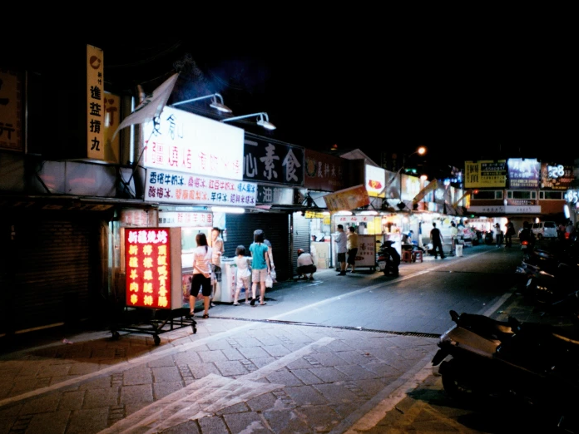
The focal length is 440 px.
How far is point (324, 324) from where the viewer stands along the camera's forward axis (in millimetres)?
9826

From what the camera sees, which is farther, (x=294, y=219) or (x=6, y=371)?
(x=294, y=219)

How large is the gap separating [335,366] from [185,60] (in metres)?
9.84

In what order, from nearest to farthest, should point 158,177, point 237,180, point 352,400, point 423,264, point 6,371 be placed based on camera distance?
point 352,400
point 6,371
point 158,177
point 237,180
point 423,264

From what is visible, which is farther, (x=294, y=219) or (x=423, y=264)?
(x=423, y=264)

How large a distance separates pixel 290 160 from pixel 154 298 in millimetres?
8331

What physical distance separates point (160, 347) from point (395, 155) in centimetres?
2372

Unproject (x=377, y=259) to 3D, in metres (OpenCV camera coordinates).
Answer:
(3.84, 1.88, 19.16)

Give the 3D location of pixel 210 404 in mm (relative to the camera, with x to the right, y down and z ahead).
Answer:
(-1013, 2391, 5585)

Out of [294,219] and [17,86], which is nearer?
[17,86]

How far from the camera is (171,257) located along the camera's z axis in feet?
28.8

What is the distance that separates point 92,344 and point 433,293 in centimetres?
980

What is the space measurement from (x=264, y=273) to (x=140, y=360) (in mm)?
5196

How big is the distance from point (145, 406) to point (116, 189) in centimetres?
570

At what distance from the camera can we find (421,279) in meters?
16.8

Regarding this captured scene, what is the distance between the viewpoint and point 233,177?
12833mm

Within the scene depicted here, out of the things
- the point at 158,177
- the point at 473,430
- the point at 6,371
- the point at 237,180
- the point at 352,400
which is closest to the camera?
the point at 473,430

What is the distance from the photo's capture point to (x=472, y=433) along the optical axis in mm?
4690

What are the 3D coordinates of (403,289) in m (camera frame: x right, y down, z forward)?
(3.75, 2.40, 14.46)

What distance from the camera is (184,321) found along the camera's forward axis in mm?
9319

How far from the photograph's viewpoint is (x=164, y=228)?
8.88 meters

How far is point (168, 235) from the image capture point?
883 centimetres

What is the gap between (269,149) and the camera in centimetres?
1478
